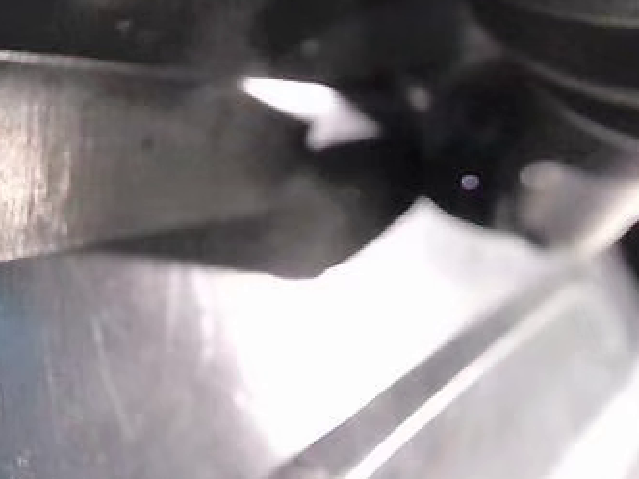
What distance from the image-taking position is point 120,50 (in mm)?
75

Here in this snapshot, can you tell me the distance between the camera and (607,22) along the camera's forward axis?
0.059 meters

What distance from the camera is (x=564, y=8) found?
58 mm

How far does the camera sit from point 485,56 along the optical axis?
10.6 centimetres

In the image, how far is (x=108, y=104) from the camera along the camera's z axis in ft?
0.250
